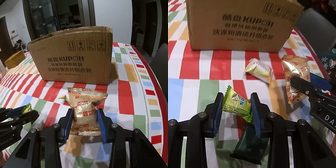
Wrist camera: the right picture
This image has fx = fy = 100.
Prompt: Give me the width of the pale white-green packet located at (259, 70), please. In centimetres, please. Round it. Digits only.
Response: 3

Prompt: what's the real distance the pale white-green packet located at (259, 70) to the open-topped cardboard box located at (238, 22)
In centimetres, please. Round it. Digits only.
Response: 10

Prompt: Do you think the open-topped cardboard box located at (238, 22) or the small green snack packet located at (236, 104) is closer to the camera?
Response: small green snack packet

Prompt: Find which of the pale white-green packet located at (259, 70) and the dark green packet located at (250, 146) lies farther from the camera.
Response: pale white-green packet

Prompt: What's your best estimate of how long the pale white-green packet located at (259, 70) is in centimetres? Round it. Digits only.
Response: 6

